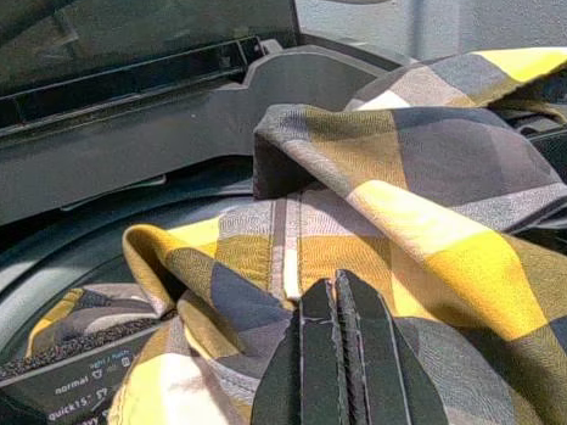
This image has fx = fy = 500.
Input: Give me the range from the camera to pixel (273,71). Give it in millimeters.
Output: 459 mm or so.
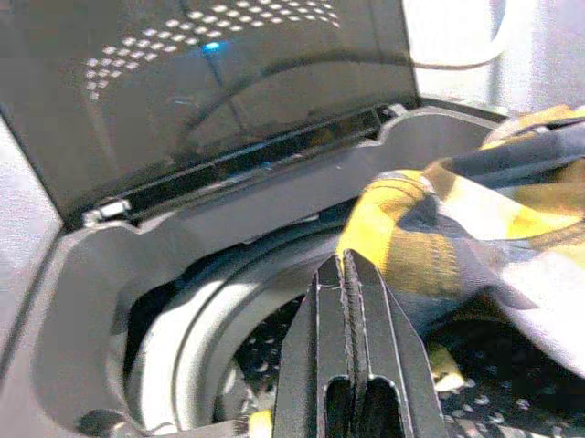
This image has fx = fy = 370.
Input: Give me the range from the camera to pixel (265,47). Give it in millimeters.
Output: 389 mm or so.
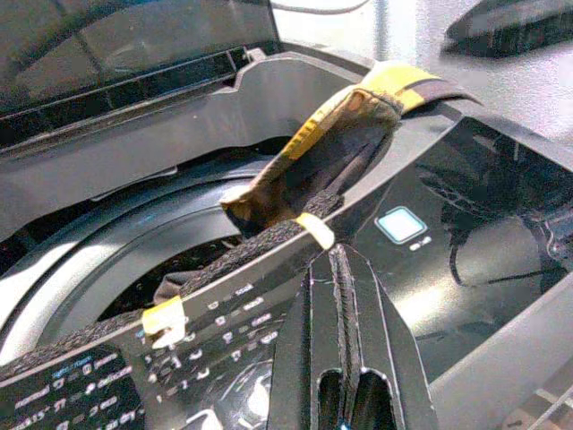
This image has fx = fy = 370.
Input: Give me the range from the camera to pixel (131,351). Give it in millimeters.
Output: 148 mm or so.
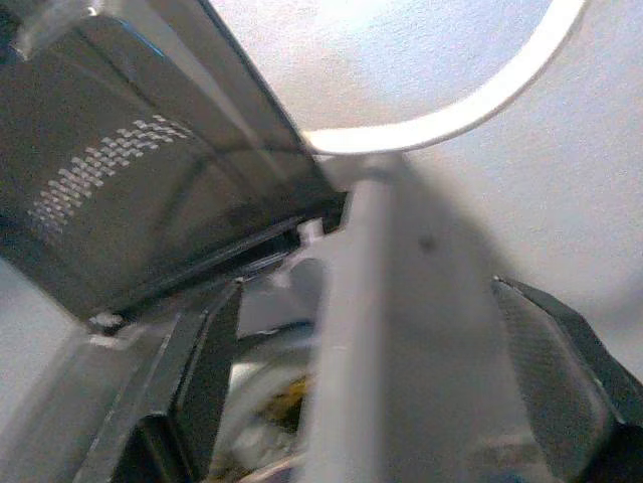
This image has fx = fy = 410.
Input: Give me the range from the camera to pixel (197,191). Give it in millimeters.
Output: 365 mm or so.
